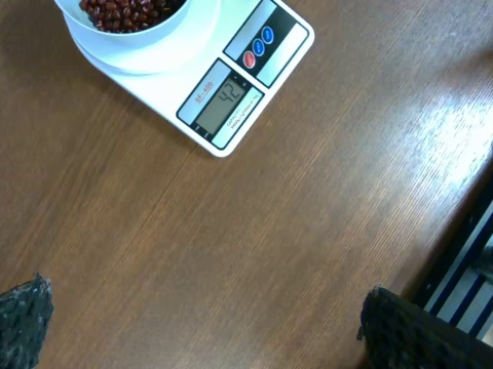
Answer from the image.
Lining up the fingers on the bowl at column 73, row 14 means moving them 4.2 inches to the left and 3.1 inches up.
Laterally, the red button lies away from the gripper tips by 1.3 inches to the right.
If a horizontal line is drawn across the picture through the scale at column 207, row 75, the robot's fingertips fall below it.
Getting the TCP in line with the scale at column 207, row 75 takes 0.2 inches to the left and 1.1 inches up.
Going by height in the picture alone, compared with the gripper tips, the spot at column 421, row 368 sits lower.
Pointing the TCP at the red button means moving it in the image up.
